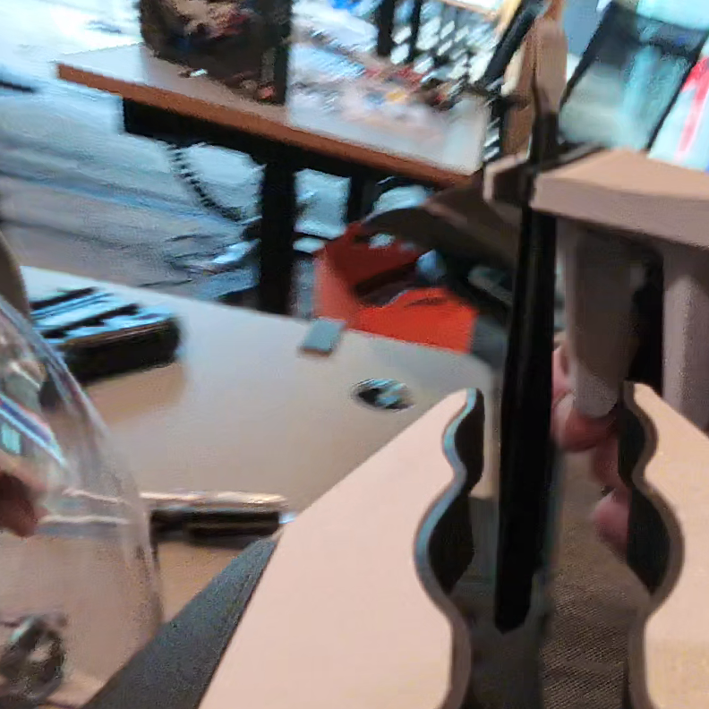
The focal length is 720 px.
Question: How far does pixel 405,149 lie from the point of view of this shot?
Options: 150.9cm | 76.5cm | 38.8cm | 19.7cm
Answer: 150.9cm

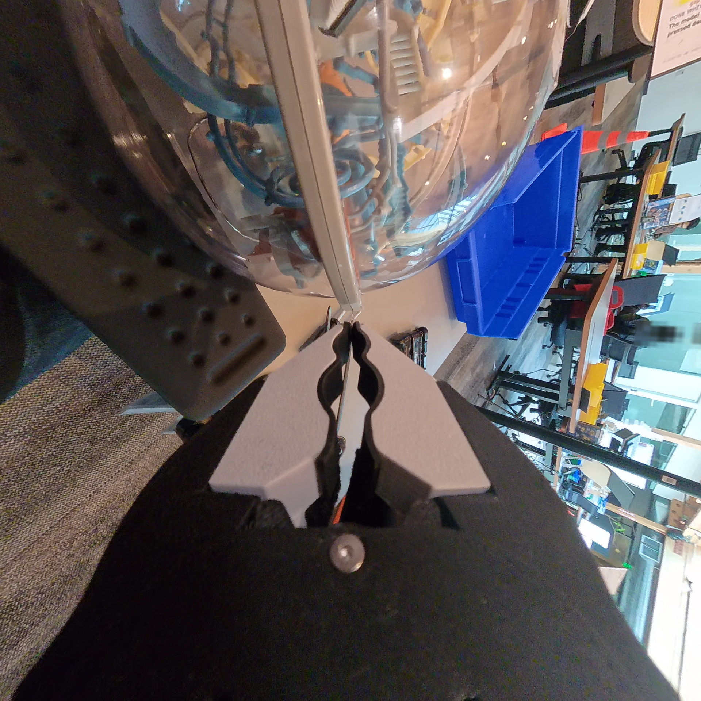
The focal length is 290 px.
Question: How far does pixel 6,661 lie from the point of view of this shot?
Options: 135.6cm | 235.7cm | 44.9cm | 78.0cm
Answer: 78.0cm

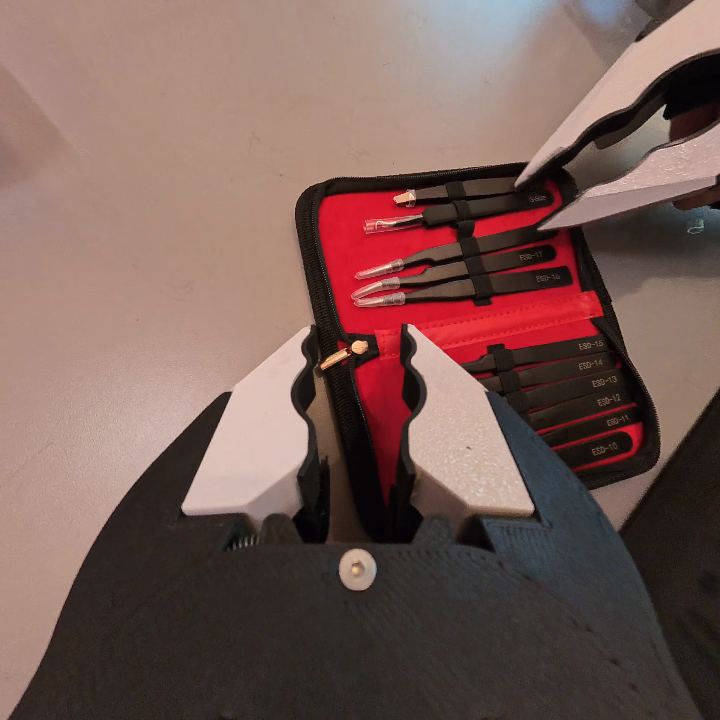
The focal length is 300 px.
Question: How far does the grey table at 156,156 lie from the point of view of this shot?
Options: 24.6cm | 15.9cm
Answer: 15.9cm

